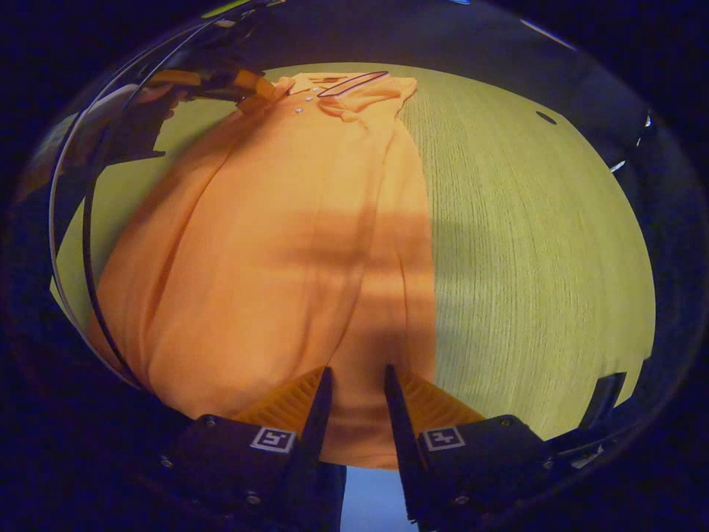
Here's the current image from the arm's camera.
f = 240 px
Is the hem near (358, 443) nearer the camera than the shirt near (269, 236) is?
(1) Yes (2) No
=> 1
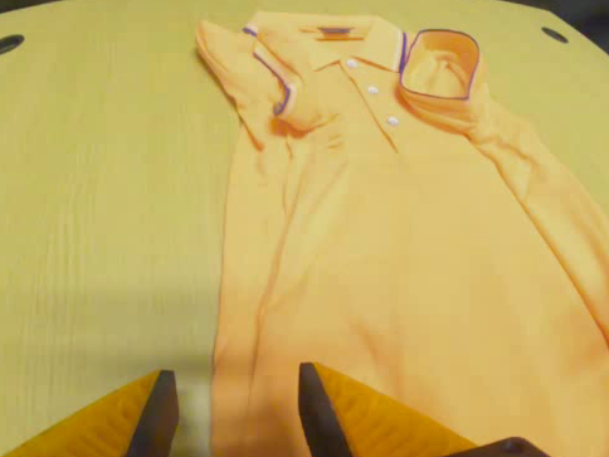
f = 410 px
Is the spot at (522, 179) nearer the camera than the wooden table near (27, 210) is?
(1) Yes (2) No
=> 2
